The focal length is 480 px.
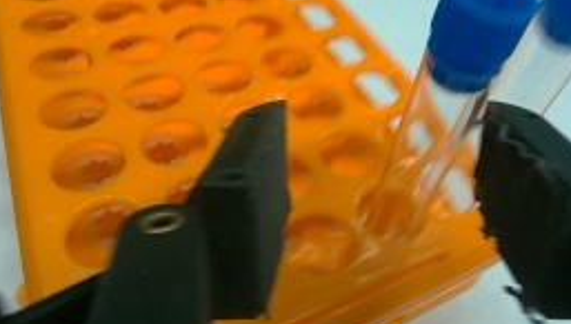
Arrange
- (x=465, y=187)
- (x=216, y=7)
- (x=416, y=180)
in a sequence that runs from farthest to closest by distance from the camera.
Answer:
(x=216, y=7)
(x=465, y=187)
(x=416, y=180)

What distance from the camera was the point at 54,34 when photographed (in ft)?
0.555

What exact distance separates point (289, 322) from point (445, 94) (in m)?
0.060

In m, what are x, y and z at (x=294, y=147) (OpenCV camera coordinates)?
(0.003, -0.004, 0.145)

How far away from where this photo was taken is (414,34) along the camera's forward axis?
268mm

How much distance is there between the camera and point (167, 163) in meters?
0.142

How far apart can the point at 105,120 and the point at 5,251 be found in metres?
0.062

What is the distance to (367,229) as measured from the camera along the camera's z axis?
0.127 meters

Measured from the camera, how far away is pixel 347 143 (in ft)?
0.488

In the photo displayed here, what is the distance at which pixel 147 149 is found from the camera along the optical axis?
143 millimetres

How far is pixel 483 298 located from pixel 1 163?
7.23 inches

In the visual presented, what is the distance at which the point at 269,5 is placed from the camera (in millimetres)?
190

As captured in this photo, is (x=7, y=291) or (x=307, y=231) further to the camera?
(x=7, y=291)

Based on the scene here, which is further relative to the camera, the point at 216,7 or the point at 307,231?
the point at 216,7

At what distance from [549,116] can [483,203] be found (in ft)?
0.561

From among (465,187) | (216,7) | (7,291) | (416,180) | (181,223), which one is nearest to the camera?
(181,223)

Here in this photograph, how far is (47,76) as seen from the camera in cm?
15.7

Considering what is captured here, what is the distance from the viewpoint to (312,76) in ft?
0.544

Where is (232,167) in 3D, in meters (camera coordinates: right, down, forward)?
(-0.008, 0.001, 0.079)

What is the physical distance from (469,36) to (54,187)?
0.106 m

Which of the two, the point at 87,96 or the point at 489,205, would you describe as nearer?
the point at 489,205

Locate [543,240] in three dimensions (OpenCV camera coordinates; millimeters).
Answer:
(40, 12, 72)

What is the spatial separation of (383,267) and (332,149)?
4.2 cm
